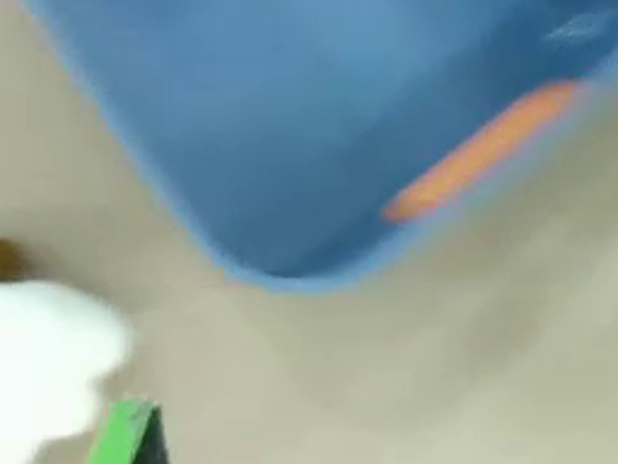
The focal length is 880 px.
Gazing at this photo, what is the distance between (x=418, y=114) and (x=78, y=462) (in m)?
0.200

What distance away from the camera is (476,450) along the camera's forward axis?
36.1cm

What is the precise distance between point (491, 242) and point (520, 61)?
3.19 inches

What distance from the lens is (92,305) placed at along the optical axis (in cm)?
31.4

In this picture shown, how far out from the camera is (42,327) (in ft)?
0.991

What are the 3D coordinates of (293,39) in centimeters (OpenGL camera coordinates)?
(-0.7, 7.9, -35.8)

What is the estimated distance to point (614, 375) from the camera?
37.3 centimetres

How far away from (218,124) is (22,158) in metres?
0.081

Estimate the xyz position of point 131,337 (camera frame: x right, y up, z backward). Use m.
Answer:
(-0.071, -0.042, -0.342)

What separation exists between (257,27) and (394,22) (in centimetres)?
5.9

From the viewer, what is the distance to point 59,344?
0.994 feet

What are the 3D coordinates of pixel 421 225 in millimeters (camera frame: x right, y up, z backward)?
(34, 2, -263)

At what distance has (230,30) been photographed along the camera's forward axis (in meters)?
0.354

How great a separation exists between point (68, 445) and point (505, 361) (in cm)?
18.5

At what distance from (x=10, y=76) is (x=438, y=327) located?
0.206 metres

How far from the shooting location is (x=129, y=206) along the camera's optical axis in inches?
13.67

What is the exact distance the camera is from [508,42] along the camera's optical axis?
0.372 m

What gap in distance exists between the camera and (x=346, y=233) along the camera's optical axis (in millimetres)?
349
